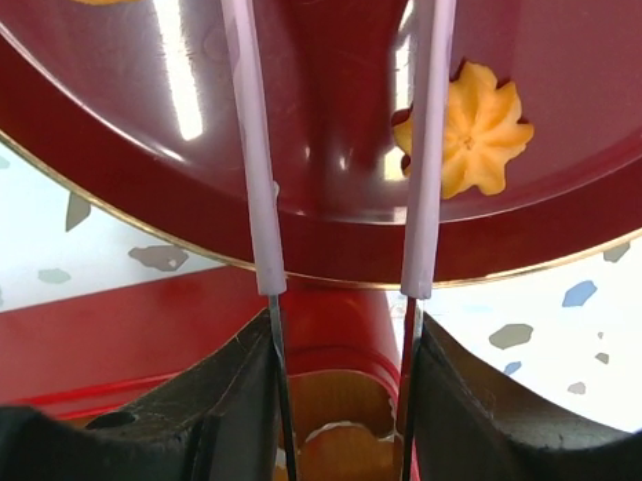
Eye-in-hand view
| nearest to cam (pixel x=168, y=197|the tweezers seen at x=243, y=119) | tweezers seen at x=243, y=119 |
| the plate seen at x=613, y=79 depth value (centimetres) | 17 |
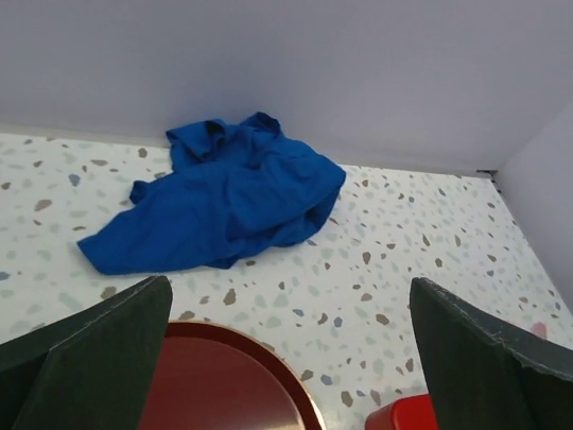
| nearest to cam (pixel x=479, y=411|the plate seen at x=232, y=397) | pixel x=479, y=411 |
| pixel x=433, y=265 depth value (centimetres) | 68 |
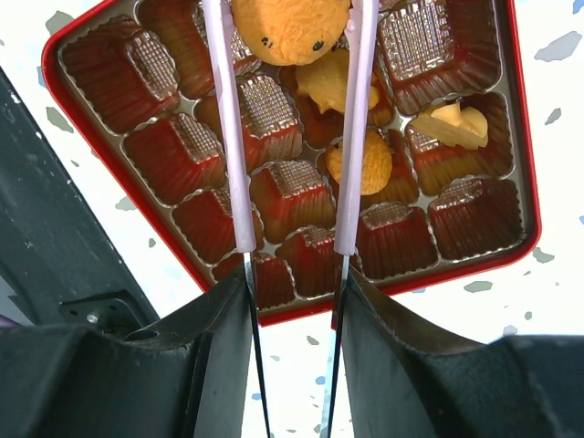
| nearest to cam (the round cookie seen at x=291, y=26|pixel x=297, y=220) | round cookie seen at x=291, y=26 |
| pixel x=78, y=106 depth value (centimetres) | 16 |
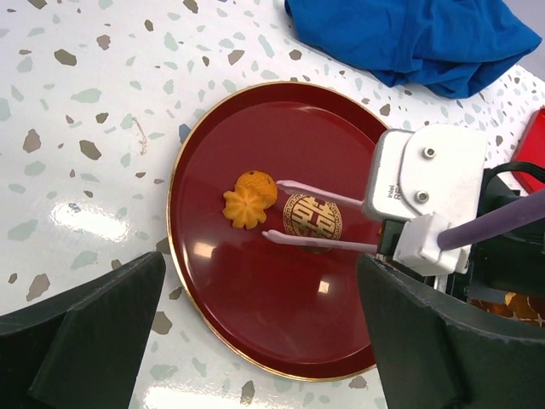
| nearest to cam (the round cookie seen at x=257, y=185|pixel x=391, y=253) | pixel x=391, y=253 |
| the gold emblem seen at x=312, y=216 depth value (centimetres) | 35 |
